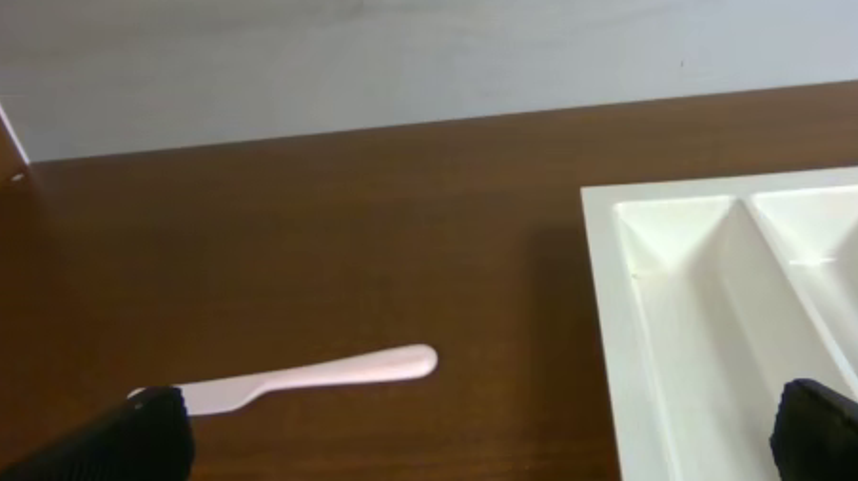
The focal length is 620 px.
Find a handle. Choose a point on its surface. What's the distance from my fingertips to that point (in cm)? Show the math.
Where the fingertips would meet: pixel (481, 415), depth ≈ 9.5 cm
Handle: pixel (398, 364), depth ≈ 33.2 cm
Ahead = object depth − fingertip depth = 33.2 − 9.5 = 23.7 cm
Right of the fingertips ≈ -4.7 cm
Down from the fingertips ≈ 5.6 cm
Total distance = √(ahead² + right² + down²) = √(23.7² + (-4.7)² + 5.6²) = 24.8 cm
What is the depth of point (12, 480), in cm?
6.4
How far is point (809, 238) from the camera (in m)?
0.358
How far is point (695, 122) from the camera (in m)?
0.543
